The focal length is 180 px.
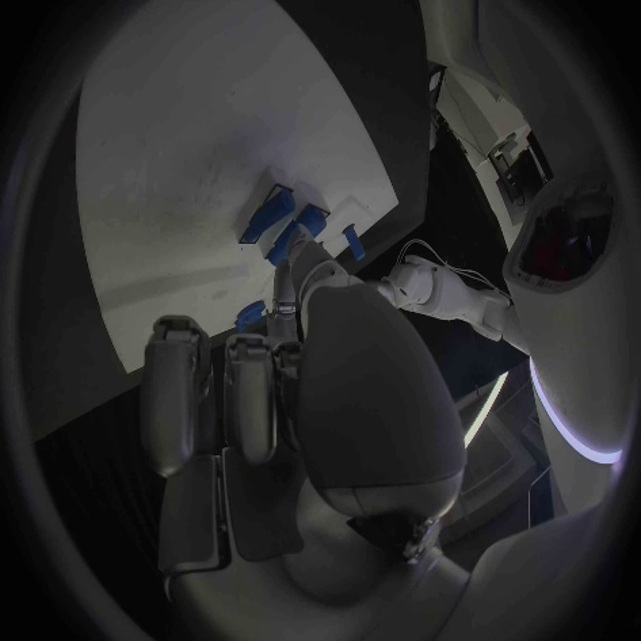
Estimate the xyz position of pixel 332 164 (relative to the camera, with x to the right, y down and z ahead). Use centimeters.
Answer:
(1.3, -12.7, 16.0)

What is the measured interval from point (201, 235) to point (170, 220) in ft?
0.113

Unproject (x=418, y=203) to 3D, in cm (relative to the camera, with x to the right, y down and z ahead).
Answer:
(27.1, -25.7, 42.4)

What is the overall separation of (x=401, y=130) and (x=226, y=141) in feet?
0.622

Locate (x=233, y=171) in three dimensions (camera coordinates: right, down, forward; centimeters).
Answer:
(-6.3, -8.8, 10.8)

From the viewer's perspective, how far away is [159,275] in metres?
0.130

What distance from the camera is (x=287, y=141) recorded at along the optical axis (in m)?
0.112

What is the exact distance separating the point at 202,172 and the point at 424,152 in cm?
30.5

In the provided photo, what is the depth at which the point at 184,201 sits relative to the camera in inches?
3.89

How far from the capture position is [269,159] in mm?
117

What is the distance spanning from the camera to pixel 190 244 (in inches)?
5.25

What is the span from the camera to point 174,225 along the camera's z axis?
107 millimetres

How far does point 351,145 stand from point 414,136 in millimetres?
107

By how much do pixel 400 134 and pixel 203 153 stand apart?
0.678 feet

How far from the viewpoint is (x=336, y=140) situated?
133mm

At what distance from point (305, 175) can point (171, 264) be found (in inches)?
5.69

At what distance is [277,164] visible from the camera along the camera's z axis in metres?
0.125

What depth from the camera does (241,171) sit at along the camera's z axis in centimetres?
11.2
